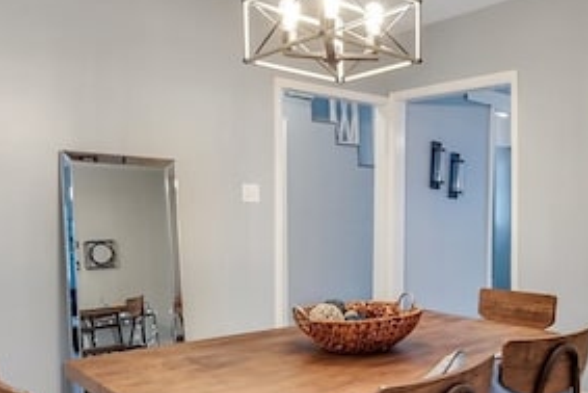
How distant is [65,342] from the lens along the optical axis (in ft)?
10.9

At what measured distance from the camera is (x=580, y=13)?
316 centimetres

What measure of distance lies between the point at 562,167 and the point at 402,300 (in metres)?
1.84

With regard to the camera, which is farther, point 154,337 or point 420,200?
point 420,200

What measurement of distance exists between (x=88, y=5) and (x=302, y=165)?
214 centimetres

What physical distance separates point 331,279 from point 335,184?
834 millimetres

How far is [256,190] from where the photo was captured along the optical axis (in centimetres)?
390

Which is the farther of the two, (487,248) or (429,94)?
(487,248)

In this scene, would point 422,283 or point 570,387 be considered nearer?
point 570,387

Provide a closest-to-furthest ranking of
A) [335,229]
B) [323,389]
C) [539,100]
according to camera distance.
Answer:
[323,389] → [539,100] → [335,229]

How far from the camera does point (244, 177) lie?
12.6 feet

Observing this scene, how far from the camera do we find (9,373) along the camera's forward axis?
3.22 metres

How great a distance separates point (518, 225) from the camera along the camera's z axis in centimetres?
351

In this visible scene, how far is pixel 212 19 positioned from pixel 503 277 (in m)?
4.06

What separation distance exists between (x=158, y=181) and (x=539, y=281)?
91.8 inches

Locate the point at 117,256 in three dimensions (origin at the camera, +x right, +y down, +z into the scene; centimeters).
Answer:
(-90, 33, 341)

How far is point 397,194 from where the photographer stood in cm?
452

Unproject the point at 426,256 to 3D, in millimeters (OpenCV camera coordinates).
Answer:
(1165, 518, 4866)

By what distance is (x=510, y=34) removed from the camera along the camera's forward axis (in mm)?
3584

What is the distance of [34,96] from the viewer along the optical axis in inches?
128

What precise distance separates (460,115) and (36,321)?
11.8 ft

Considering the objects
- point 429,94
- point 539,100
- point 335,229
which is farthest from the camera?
point 335,229

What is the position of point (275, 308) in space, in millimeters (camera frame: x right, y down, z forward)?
(-84, 738, 3930)
